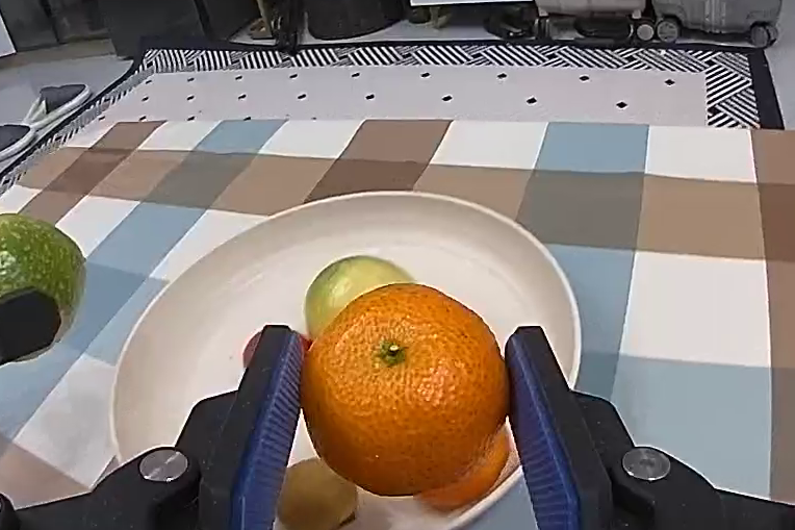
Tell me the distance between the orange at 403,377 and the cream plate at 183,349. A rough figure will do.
About 21cm.
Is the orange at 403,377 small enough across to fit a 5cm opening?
Yes.
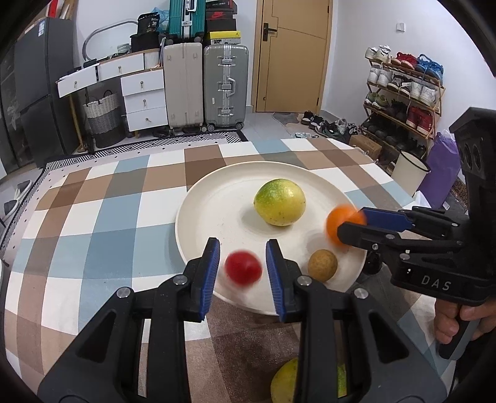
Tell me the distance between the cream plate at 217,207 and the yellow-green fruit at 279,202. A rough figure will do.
About 8cm.
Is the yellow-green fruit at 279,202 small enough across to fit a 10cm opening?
Yes.
